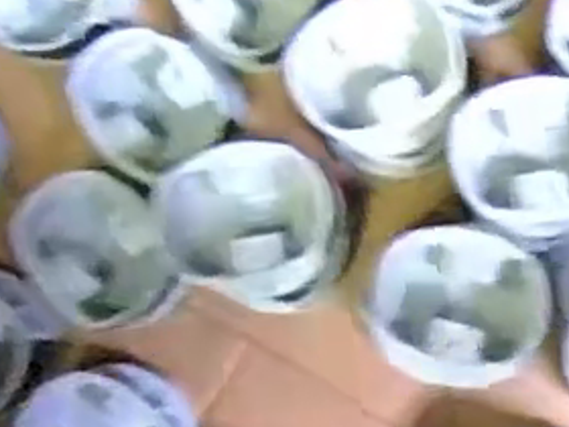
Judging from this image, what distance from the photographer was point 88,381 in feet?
2.041

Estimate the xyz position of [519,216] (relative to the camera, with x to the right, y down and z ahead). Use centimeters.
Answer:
(10.5, 0.1, 54.1)

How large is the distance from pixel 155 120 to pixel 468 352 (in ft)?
0.677

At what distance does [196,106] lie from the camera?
62.0 cm

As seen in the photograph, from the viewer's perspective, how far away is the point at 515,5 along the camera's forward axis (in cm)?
60.7

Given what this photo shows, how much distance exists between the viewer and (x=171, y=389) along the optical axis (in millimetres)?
632

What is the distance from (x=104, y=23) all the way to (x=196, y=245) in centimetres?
14.2

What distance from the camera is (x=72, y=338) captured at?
2.104ft

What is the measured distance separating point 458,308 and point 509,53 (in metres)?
0.145

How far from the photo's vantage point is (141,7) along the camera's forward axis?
65.6cm

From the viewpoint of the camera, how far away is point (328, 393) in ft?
2.133

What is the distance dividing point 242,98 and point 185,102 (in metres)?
0.034

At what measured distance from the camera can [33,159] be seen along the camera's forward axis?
72.6 centimetres

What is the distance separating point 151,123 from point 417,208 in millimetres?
140

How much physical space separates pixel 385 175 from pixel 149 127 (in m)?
0.120

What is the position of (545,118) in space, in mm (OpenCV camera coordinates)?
(120, -44, 552)

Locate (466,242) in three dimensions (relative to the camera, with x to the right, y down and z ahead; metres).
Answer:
(0.084, 0.014, 0.559)

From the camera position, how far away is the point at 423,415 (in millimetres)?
632
